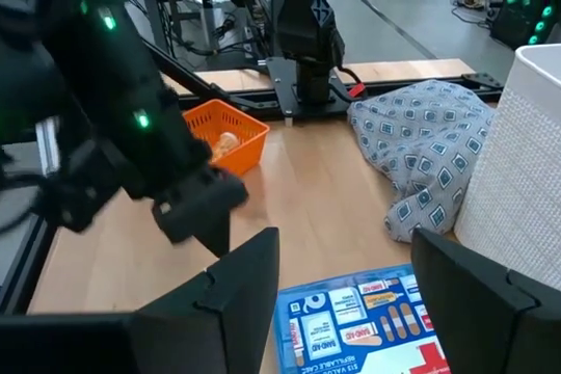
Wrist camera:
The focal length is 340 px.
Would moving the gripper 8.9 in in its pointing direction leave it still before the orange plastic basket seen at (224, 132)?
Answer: yes
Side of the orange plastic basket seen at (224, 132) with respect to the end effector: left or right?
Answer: Left for the orange plastic basket seen at (224, 132).
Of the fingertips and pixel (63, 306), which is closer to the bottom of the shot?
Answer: Pixel (63, 306) is closer to the bottom edge than the fingertips.
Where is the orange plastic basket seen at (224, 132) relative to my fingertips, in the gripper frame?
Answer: The gripper should go 5.9 in to the left, 1.7 in down and 15.7 in forward.
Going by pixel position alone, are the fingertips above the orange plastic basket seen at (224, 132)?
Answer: No.
